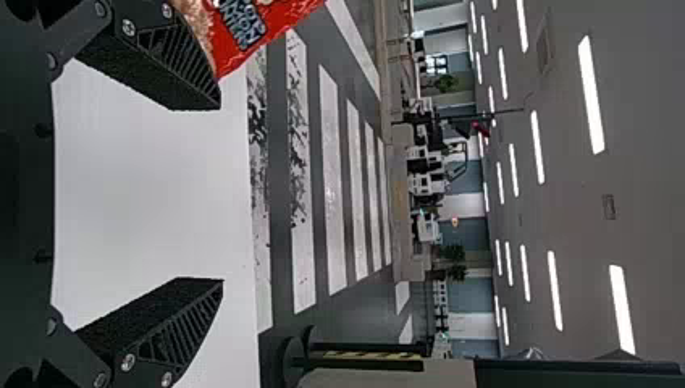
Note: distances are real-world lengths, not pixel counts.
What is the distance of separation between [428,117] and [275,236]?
7562 millimetres

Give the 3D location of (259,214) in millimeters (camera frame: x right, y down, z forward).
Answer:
(-543, 133, 2153)

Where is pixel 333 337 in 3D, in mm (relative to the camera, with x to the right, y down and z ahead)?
(-132, 1331, 3223)

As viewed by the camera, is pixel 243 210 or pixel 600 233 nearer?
pixel 243 210

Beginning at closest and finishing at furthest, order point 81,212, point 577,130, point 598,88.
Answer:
point 81,212
point 598,88
point 577,130

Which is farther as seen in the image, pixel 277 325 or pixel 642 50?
pixel 642 50

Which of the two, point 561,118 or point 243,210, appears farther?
point 561,118

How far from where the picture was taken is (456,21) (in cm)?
1350.1

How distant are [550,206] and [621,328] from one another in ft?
8.288

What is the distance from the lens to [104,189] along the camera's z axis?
401 mm

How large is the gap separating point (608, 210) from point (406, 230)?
4.098 meters

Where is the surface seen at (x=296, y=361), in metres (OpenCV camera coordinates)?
(-0.341, 1.117, 2.311)

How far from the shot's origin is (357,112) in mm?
4861

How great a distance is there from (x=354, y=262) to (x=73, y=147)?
3.842m

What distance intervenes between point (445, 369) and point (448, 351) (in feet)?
32.591

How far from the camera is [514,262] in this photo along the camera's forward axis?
9010mm

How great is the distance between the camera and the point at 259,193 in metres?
2.174

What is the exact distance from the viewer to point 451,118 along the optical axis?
254.56 inches

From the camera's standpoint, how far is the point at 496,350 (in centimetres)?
1266.2

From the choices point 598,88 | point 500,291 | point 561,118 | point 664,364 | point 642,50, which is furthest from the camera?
point 500,291

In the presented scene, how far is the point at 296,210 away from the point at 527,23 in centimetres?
570.1

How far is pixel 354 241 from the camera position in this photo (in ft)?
13.693

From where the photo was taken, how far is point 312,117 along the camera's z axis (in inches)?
125.07
